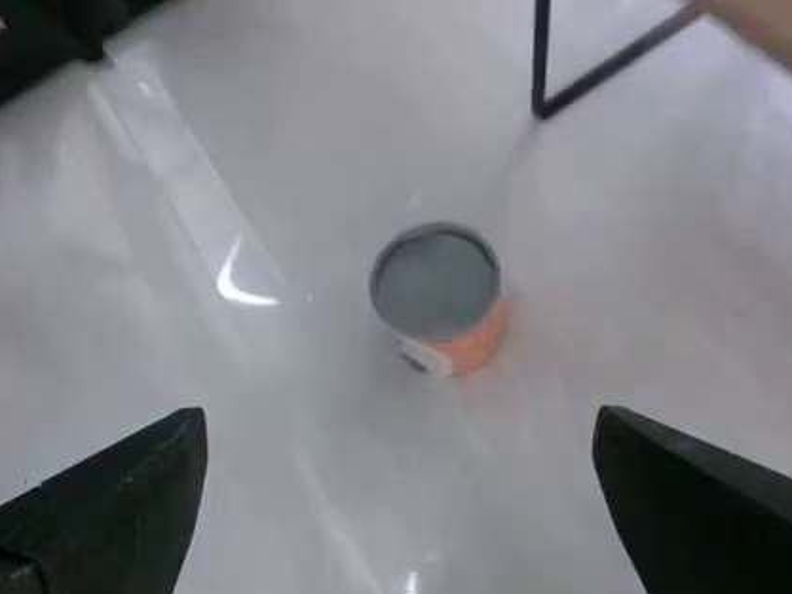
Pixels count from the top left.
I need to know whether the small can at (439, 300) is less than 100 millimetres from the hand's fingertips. no
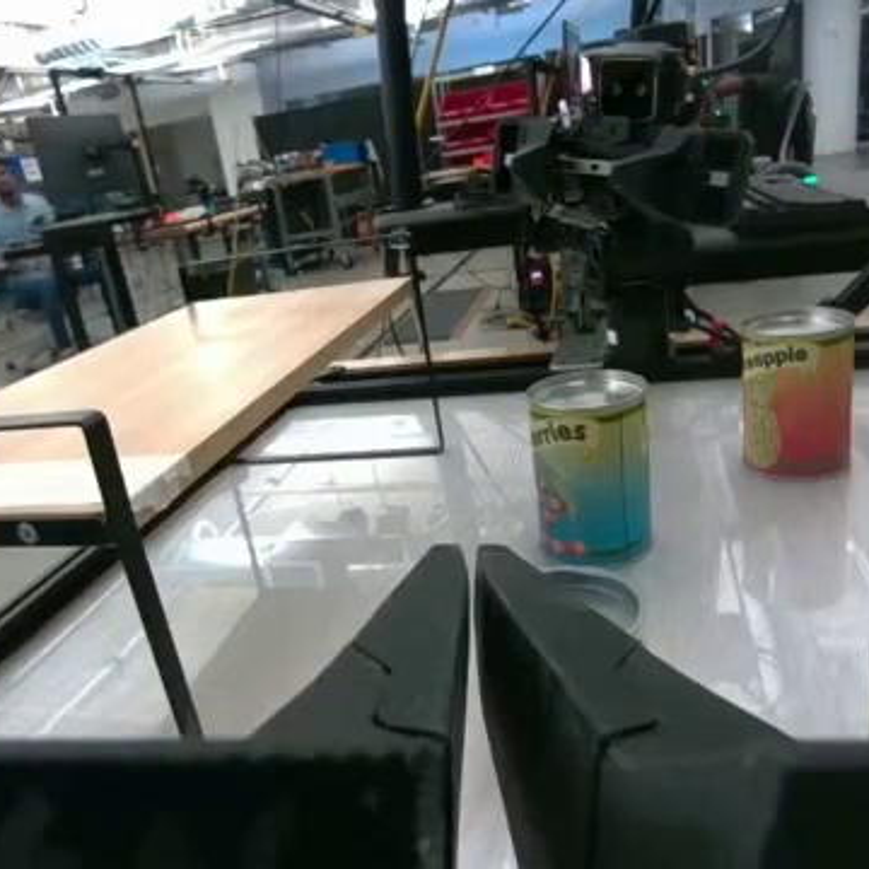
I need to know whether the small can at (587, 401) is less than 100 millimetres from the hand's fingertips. no
